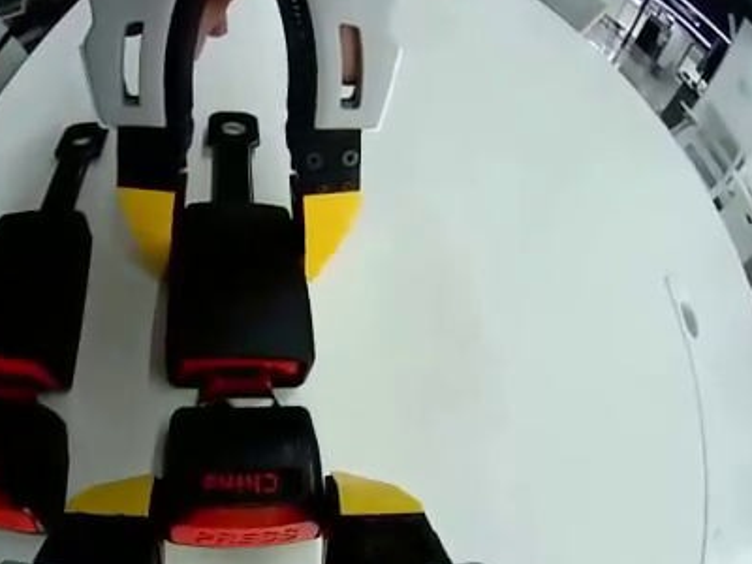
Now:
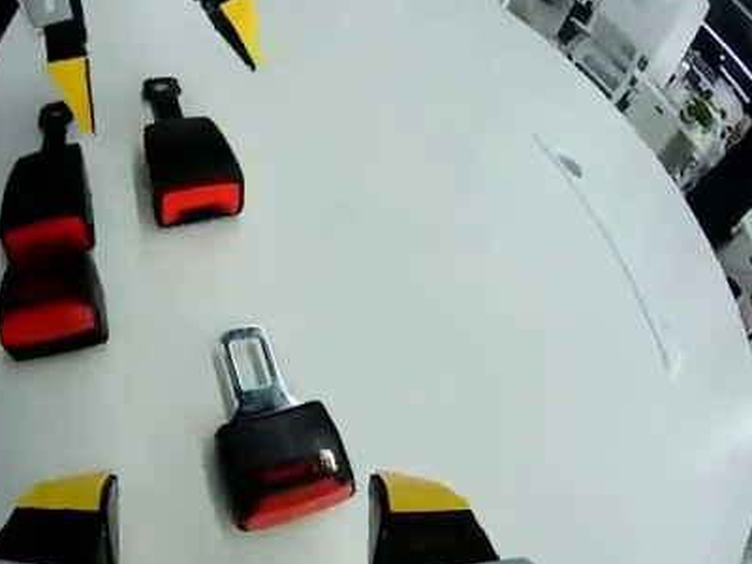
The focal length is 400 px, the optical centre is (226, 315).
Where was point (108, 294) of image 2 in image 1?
[78, 462]
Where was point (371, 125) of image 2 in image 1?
[501, 241]
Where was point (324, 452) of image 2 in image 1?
moved
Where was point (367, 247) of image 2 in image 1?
[453, 456]
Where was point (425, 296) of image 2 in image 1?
[497, 533]
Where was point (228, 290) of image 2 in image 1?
hidden
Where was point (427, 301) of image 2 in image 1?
[496, 542]
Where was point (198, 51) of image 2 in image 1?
hidden
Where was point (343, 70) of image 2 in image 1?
[476, 146]
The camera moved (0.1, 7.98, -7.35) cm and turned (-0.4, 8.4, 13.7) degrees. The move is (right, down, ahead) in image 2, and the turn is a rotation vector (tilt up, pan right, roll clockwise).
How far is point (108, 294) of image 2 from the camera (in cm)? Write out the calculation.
Same point in image 1: (78, 462)
Lens distortion: too large to triangulate
Depth by eye ≈ 20.2 cm
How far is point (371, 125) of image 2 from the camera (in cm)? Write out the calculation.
Same point in image 1: (501, 241)
Lens distortion: too large to triangulate
Depth by eye ≈ 30.1 cm
